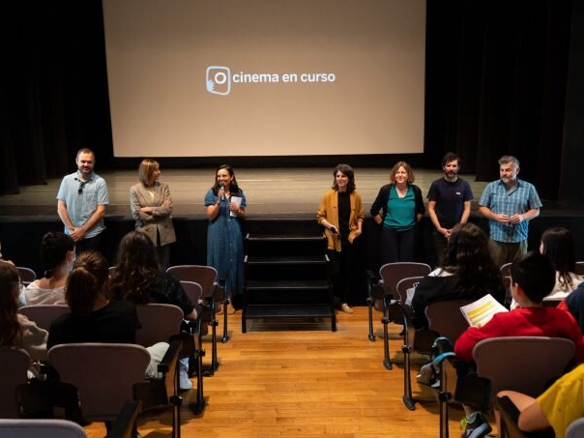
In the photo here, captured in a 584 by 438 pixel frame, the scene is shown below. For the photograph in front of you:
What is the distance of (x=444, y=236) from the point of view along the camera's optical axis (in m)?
5.91

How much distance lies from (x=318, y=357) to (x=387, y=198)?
174 centimetres

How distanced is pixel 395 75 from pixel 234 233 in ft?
16.7

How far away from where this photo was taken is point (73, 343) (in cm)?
281

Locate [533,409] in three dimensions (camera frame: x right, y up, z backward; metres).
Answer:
(0.79, -0.63, -2.14)

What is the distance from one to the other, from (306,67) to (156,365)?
744 cm

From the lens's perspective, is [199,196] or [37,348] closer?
[37,348]

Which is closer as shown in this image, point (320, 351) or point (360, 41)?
point (320, 351)

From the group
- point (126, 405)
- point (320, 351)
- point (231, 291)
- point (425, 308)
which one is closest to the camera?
point (126, 405)

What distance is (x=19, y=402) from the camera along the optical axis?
2.71 metres

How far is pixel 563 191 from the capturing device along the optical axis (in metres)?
7.50

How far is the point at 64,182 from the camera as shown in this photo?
19.2ft

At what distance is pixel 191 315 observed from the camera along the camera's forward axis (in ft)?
12.7

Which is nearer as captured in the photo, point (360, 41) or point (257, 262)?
point (257, 262)

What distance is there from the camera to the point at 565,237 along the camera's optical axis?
3.44m

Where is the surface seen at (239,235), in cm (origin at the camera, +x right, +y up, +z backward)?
(-50, -16, -619)

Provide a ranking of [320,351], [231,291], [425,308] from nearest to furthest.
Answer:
[425,308] < [320,351] < [231,291]

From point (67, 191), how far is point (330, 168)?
5.71 meters

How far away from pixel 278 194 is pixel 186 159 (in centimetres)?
335

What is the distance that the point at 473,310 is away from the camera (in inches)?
125

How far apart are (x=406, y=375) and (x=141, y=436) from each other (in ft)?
5.44

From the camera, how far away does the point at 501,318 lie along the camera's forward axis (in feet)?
9.16

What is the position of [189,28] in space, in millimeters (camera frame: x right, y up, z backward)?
(-1563, 2890, -9810)
